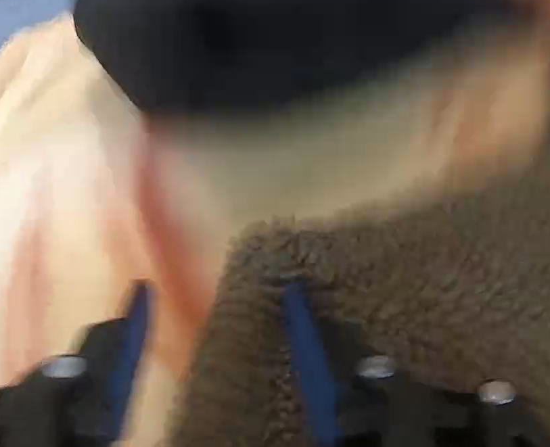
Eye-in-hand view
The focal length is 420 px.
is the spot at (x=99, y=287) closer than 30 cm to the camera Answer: Yes
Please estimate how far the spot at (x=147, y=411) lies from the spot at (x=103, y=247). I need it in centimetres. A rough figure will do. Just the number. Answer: 8
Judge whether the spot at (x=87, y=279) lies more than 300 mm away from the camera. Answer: No
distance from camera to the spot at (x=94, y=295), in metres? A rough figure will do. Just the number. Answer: 0.16
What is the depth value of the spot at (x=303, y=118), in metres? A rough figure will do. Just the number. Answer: 0.19
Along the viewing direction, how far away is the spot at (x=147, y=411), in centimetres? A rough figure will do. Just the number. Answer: 13
